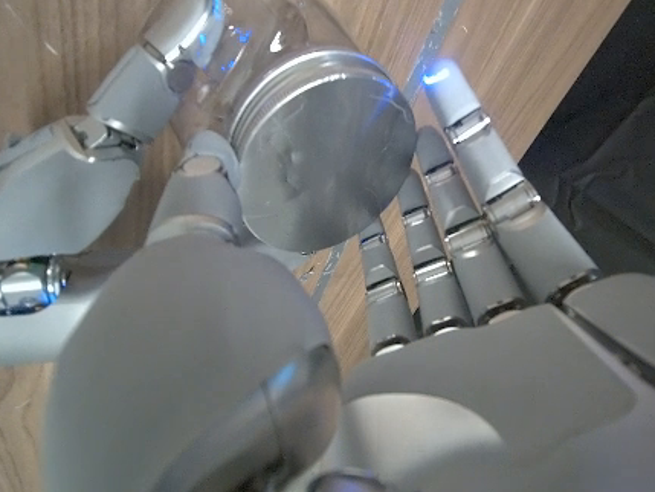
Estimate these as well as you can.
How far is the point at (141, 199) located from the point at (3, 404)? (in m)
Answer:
0.195m
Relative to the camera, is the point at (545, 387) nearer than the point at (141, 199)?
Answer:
Yes
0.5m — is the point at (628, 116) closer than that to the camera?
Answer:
Yes
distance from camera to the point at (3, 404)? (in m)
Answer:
0.300m
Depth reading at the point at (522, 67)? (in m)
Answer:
0.313m
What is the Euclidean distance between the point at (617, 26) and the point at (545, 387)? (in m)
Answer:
0.495m
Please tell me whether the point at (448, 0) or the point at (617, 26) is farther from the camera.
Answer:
The point at (617, 26)
